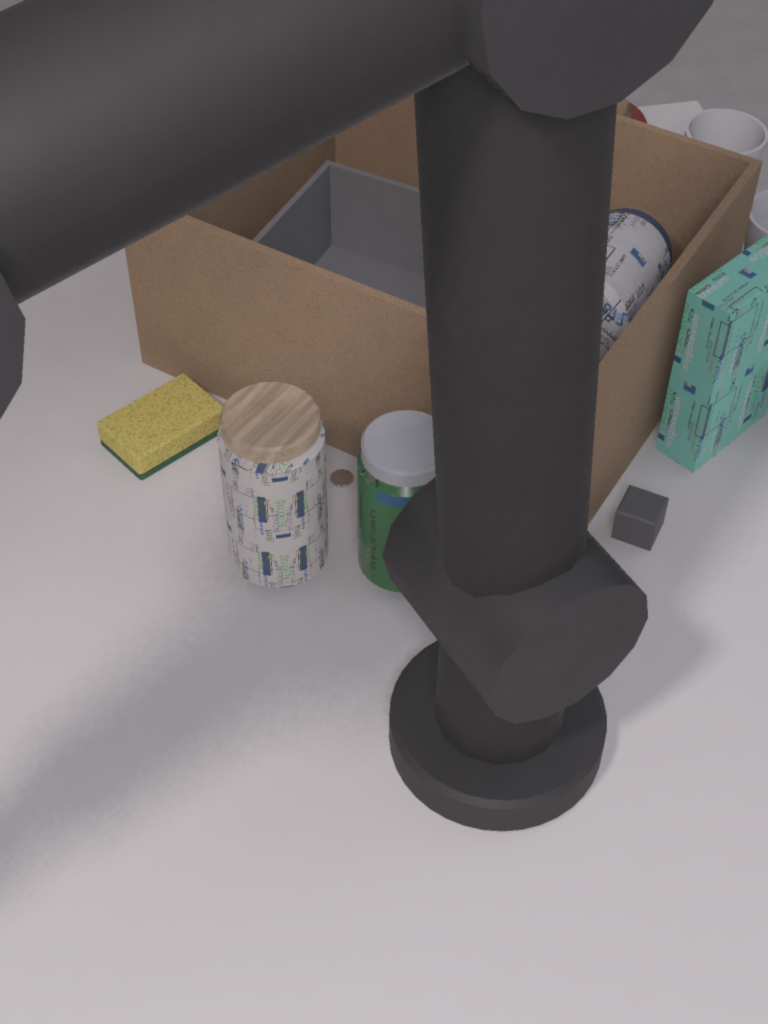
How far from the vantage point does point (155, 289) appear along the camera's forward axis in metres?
1.15

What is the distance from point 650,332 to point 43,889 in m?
0.56

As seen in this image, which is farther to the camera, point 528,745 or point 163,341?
point 163,341

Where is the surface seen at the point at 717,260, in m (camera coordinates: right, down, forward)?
(0.260, -0.196, 1.131)

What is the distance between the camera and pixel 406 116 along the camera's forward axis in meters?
1.28

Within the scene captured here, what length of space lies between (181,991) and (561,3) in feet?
1.99

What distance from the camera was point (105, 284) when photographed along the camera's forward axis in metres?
1.29

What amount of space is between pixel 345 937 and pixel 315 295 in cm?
44.9

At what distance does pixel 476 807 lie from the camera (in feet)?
2.97

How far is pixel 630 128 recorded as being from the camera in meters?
1.17

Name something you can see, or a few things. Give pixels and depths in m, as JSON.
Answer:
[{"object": "coin", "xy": [342, 478], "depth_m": 1.131}, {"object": "box", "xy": [719, 361], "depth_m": 1.053}]

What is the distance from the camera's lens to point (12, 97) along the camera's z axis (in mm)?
436

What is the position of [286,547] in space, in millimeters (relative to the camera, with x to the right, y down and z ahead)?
(-69, 25, 1020)

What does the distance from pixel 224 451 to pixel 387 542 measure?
0.559 ft

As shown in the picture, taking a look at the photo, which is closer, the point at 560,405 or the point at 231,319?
the point at 560,405

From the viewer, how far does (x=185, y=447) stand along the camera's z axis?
1.14 metres

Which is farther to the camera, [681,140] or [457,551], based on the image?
[681,140]

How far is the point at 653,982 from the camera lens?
0.86 m
